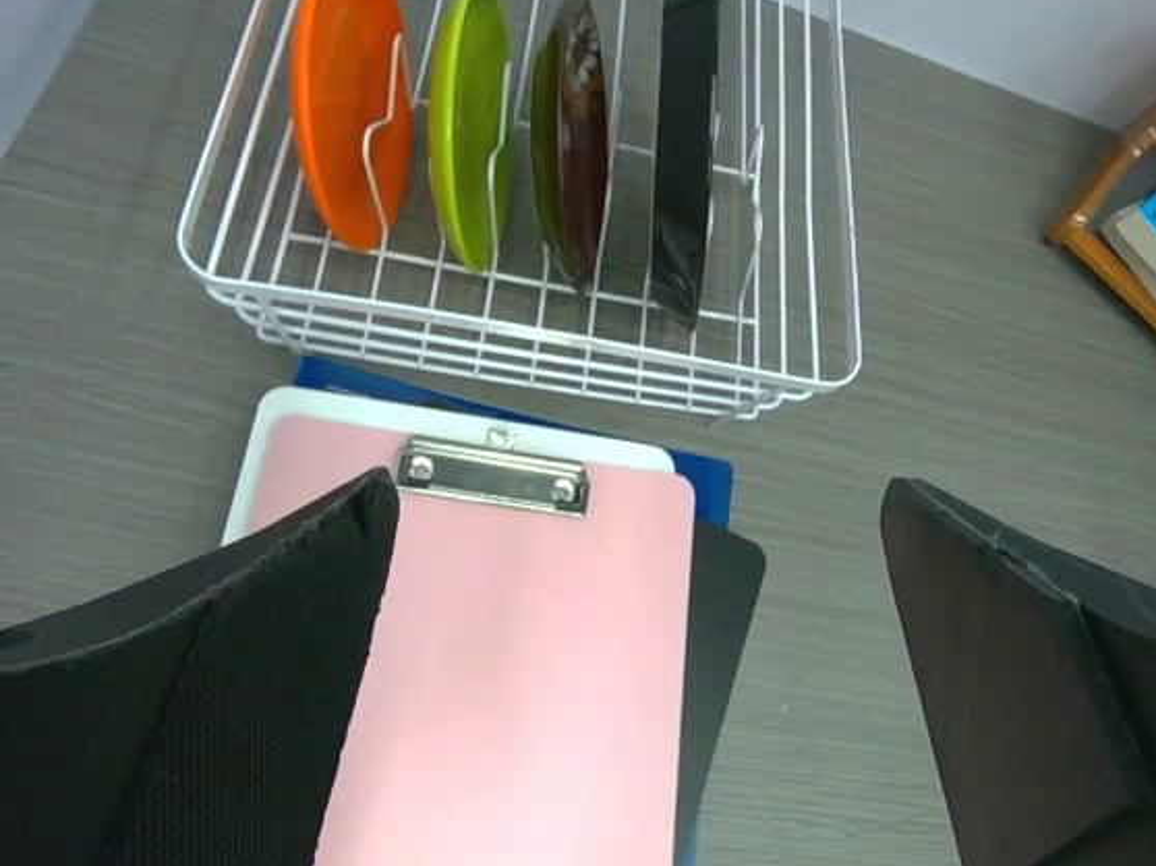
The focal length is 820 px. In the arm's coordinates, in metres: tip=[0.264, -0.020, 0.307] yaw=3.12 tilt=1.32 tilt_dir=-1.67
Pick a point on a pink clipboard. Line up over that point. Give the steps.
Pink clipboard: pixel (512, 751)
Spot straight below the gripper: (489, 660)
Offset right in the image ≈ 0.015 m
Offset up in the image ≈ -0.040 m
Image right, in the arm's axes = (cos(yaw), sin(yaw)) = (cos(3.12), sin(3.12)) = (-1.000, 0.022)
Image up, in the arm's axes = (-sin(yaw), cos(yaw)) = (-0.022, -1.000)
Move = offset right × image right + offset up × image up = 0.015 × (-1.000, 0.022) + (-0.040) × (-0.022, -1.000) = (-0.014, 0.040) m
New position = tip + move = (0.264, -0.020) + (-0.014, 0.040) = (0.250, 0.020) m
Length of the move = √((-0.014)² + 0.040²) = 0.042 m
Lined up already (within 0.02 m)? 0.042 ≥ 0.02, so no
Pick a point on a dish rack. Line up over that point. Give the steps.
Dish rack: pixel (775, 338)
Spot straight below the gripper: (489, 660)
Offset right in the image ≈ 0.167 m
Offset up in the image ≈ 0.205 m
Image right, in the arm's axes = (cos(yaw), sin(yaw)) = (cos(3.12), sin(3.12)) = (-1.000, 0.022)
Image up, in the arm's axes = (-sin(yaw), cos(yaw)) = (-0.022, -1.000)
Move = offset right × image right + offset up × image up = 0.167 × (-1.000, 0.022) + 0.205 × (-0.022, -1.000) = (-0.172, -0.201) m
New position = tip + move = (0.264, -0.020) + (-0.172, -0.201) = (0.092, -0.221) m
Length of the move = √((-0.172)² + (-0.201)²) = 0.265 m
Lined up already (within 0.02 m)? 0.265 ≥ 0.02, so no
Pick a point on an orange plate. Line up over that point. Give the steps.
Orange plate: pixel (353, 17)
Spot straight below the gripper: (489, 660)
Offset right in the image ≈ -0.099 m
Offset up in the image ≈ 0.279 m
Image right, in the arm's axes = (cos(yaw), sin(yaw)) = (cos(3.12), sin(3.12)) = (-1.000, 0.022)
Image up, in the arm's axes = (-sin(yaw), cos(yaw)) = (-0.022, -1.000)
Move = offset right × image right + offset up × image up = -0.099 × (-1.000, 0.022) + 0.279 × (-0.022, -1.000) = (0.093, -0.281) m
New position = tip + move = (0.264, -0.020) + (0.093, -0.281) = (0.357, -0.301) m
Length of the move = √(0.093² + (-0.281)²) = 0.296 m
Lined up already (within 0.02 m)? 0.296 ≥ 0.02, so no
